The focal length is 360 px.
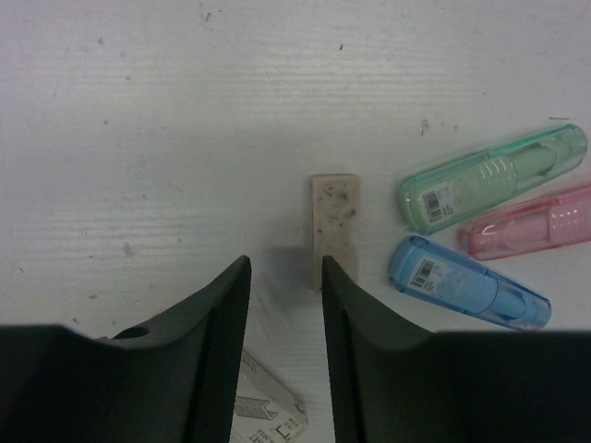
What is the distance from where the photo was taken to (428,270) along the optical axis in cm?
16.0

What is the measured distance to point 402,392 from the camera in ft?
0.139

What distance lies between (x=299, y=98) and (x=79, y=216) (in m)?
0.109

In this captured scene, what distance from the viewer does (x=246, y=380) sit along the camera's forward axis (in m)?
0.166

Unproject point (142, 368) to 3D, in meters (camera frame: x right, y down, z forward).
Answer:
(-0.023, 0.021, 0.053)

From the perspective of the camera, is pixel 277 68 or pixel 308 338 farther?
pixel 308 338

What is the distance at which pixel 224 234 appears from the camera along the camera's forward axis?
16.4 cm

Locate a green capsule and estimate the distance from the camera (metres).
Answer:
(494, 175), 0.152 metres

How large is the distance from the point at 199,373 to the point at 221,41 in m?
0.127

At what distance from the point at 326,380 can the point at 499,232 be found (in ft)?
0.366

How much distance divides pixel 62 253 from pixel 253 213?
8.8 centimetres

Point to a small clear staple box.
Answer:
(263, 406)

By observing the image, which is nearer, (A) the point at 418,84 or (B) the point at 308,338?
(A) the point at 418,84

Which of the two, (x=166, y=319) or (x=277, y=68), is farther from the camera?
(x=277, y=68)

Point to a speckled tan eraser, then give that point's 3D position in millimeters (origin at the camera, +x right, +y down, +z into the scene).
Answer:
(335, 221), at (15, -1, 156)

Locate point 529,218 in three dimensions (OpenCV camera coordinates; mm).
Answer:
(103, -3, 161)

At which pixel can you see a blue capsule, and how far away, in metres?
[466,293], 0.165 metres

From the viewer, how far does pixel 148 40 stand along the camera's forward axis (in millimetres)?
143

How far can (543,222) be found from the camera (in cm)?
16.1

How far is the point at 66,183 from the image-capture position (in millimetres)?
154

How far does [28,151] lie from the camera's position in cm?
15.0

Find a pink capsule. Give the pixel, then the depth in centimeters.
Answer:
(536, 221), 16.1 centimeters
